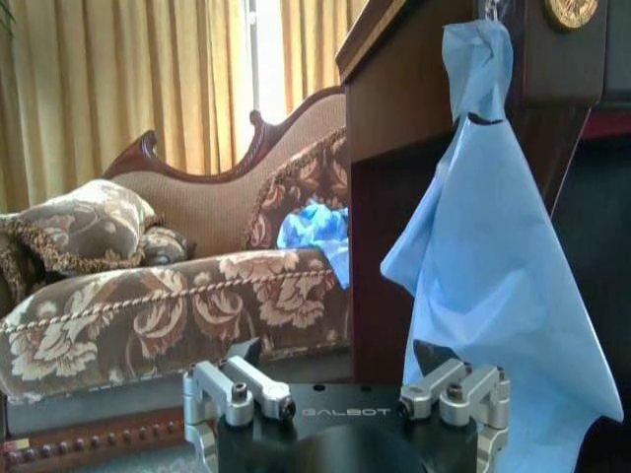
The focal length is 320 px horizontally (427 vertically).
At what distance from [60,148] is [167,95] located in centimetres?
71.3

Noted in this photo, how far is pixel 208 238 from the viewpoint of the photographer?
65.09 inches

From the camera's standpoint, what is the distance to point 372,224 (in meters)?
0.619

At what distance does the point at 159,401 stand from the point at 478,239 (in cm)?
96.0

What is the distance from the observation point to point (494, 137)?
26.1 cm

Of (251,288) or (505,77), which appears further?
(251,288)

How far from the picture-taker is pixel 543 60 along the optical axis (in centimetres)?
24.5

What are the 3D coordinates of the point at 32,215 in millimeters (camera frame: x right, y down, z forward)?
(-848, -60, 942)

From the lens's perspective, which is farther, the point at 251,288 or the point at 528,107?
the point at 251,288

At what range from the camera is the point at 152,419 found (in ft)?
3.042

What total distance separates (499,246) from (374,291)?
1.207 feet

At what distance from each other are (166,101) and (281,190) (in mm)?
1238

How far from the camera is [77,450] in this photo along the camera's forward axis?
0.886 m

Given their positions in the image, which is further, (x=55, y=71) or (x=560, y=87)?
(x=55, y=71)

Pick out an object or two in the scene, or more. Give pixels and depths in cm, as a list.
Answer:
- draped bag (492,267): 27.6 cm

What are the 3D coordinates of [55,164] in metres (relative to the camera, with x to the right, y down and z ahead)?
(-1.688, -0.377, 2.044)

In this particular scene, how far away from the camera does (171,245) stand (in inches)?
55.86

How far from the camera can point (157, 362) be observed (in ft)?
2.782
